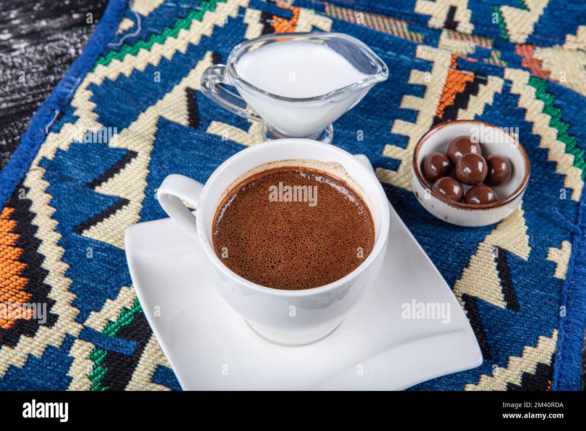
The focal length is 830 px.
| the white square saucer or the chocolate ball @ (462, 148) nearer camera | The white square saucer. |
| farther from lens, the white porcelain coffee cup or the glass creamer pitcher | The glass creamer pitcher. |
| nearer of point (365, 237) and point (155, 138) | Point (365, 237). |
| the small ceramic bowl @ (490, 147) distance from lens | 46 cm. |
| the chocolate ball @ (462, 148) to the glass creamer pitcher @ (296, 82) dist | 10 cm. |
| point (396, 112) z distance from camera | 49 cm. |
